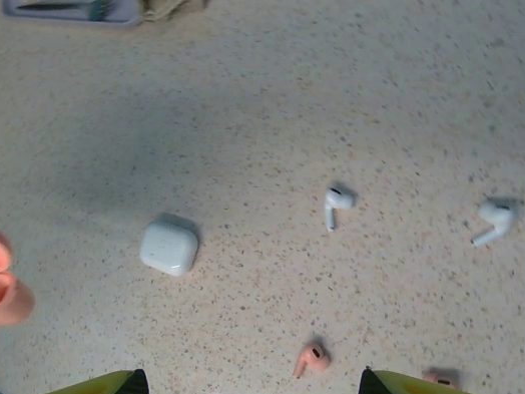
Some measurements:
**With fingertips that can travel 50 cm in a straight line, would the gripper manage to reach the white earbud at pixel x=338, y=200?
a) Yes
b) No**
a

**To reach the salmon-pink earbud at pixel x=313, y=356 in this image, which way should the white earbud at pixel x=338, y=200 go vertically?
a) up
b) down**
b

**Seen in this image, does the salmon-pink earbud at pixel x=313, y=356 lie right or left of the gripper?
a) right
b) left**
a

